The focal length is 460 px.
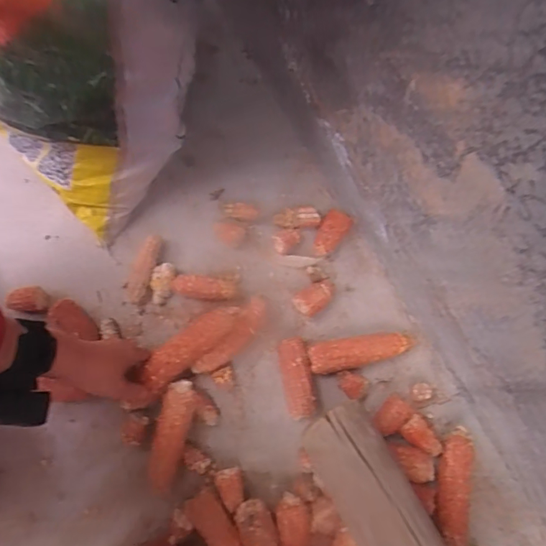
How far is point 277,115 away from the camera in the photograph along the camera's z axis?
680 millimetres

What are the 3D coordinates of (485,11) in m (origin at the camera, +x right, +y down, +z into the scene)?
(0.141, -0.173, 0.302)

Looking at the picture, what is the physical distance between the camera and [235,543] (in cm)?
50.6

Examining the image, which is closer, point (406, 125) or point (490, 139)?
point (490, 139)

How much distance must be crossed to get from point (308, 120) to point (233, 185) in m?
0.137

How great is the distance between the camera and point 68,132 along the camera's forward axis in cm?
50.3

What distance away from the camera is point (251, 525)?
49.9cm

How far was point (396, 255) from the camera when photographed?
0.579 meters

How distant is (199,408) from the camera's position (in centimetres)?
54.5

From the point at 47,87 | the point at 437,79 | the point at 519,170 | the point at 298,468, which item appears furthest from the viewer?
the point at 298,468

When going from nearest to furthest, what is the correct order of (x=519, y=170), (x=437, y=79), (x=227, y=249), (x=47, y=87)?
(x=519, y=170), (x=437, y=79), (x=47, y=87), (x=227, y=249)

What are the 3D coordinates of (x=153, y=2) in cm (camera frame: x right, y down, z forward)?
(-9.8, -22.1, 37.3)

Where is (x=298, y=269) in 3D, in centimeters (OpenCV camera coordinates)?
(3.5, -0.5, 62.0)

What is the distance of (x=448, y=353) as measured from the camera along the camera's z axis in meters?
0.568

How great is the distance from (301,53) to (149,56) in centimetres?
22.3

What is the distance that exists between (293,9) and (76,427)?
0.571 metres

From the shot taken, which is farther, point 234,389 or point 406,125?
point 234,389

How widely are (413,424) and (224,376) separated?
23.6 centimetres

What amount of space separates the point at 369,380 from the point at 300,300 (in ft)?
0.442

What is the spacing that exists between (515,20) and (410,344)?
15.40 inches

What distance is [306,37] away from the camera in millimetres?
555

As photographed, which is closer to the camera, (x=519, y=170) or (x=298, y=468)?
(x=519, y=170)

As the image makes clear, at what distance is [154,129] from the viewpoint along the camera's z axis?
20.93 inches
